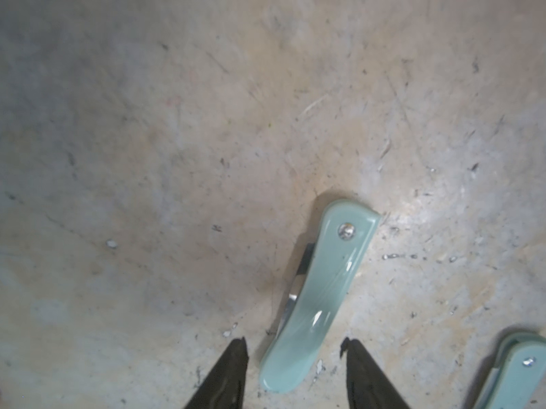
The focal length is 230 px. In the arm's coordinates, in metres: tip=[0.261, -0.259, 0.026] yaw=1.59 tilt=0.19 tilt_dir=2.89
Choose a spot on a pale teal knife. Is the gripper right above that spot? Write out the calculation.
Pale teal knife: pixel (322, 293)
Going straight down, the gripper lands at: (287, 324)
Offset right in the image ≈ 0.015 m
Offset up in the image ≈ 0.015 m
Image right, in the arm's axes = (cos(yaw), sin(yaw)) = (cos(1.59), sin(1.59)) = (-0.019, 1.000)
Image up, in the arm's axes = (-sin(yaw), cos(yaw)) = (-1.000, -0.019)
Move = offset right × image right + offset up × image up = 0.015 × (-0.019, 1.000) + 0.015 × (-1.000, -0.019) = (-0.015, 0.015) m
New position = tip + move = (0.261, -0.259) + (-0.015, 0.015) = (0.246, -0.244) m
Length of the move = √((-0.015)² + 0.015²) = 0.021 m
Lined up (within 0.02 m)? 0.021 ≥ 0.02, so no
